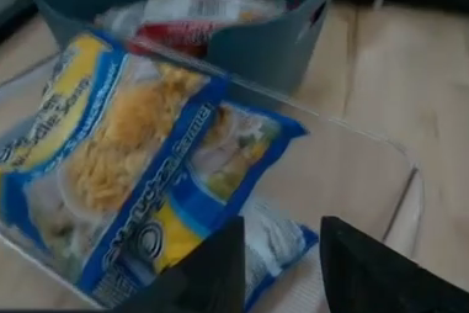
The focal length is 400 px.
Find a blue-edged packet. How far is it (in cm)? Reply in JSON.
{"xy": [73, 184], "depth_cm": 20.2}
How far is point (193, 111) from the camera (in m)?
0.222
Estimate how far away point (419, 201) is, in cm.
32.0
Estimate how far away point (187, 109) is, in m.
0.221
